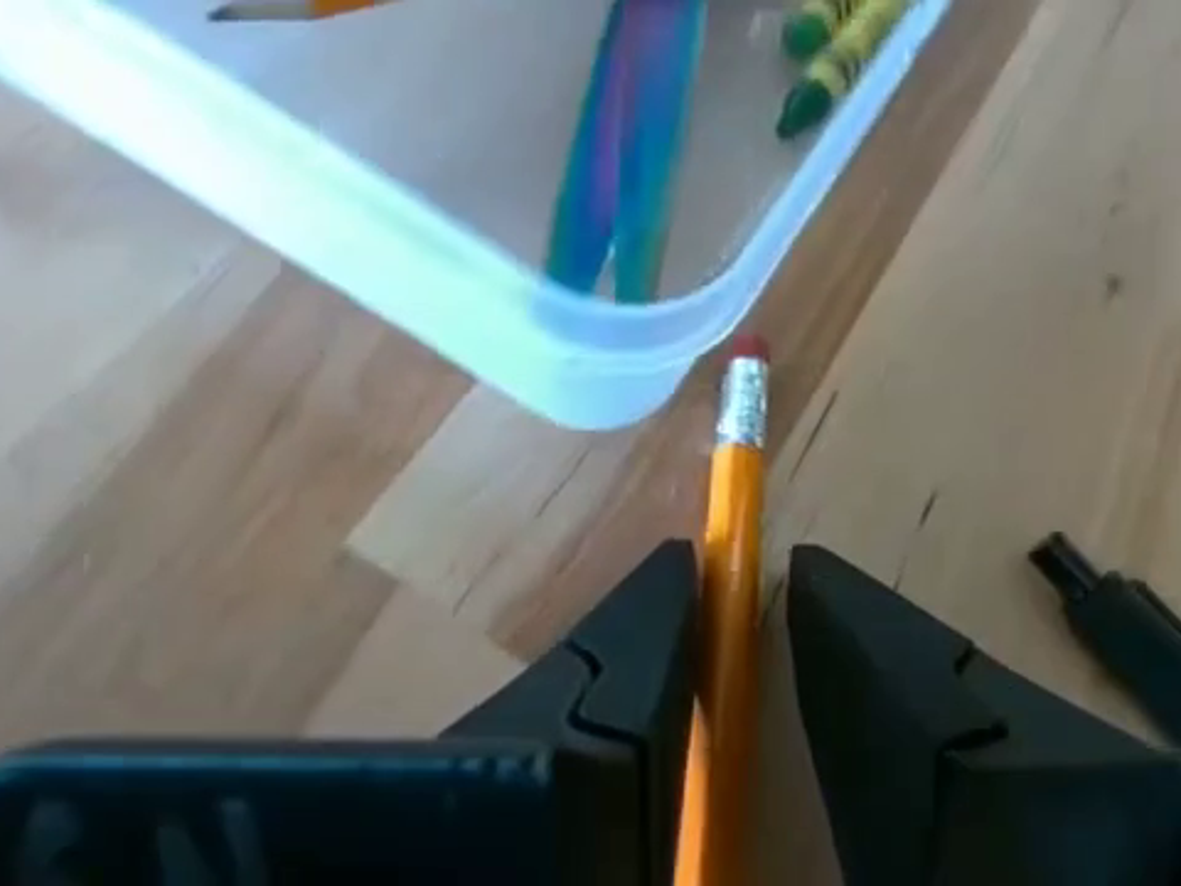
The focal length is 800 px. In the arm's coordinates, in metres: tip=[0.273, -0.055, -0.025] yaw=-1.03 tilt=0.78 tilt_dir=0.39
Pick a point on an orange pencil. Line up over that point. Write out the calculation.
Orange pencil: at (734, 503)
Spot straight below the gripper: (752, 587)
Error right in the image ≈ -0.007 m
Error up in the image ≈ 0.005 m
Image right, in the arm's axes = (cos(yaw), sin(yaw)) = (cos(-1.03), sin(-1.03)) = (0.515, -0.857)
Image up, in the arm's axes = (-sin(yaw), cos(yaw)) = (0.857, 0.515)
Move = error right × image right + error up × image up = -0.007 × (0.515, -0.857) + 0.005 × (0.857, 0.515) = (0.001, 0.009) m
Target = tip + move = (0.273, -0.055) + (0.001, 0.009) = (0.274, -0.046) m
Distance to move = √(0.001² + 0.009²) = 0.009 m
Lined up before moving (within 0.02 m)? 0.009 < 0.02, so yes
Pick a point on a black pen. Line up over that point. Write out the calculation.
Black pen: at (1155, 653)
Spot straight below the gripper: (752, 587)
Error right in the image ≈ 0.042 m
Error up in the image ≈ -0.011 m
Image right, in the arm's axes = (cos(yaw), sin(yaw)) = (cos(-1.03), sin(-1.03)) = (0.515, -0.857)
Image up, in the arm's axes = (-sin(yaw), cos(yaw)) = (0.857, 0.515)
Move = error right × image right + error up × image up = 0.042 × (0.515, -0.857) + (-0.011) × (0.857, 0.515) = (0.012, -0.042) m
Target = tip + move = (0.273, -0.055) + (0.012, -0.042) = (0.285, -0.097) m
Distance to move = √(0.012² + (-0.042)²) = 0.044 m
Lined up before moving (within 0.02 m)? 0.044 ≥ 0.02, so no
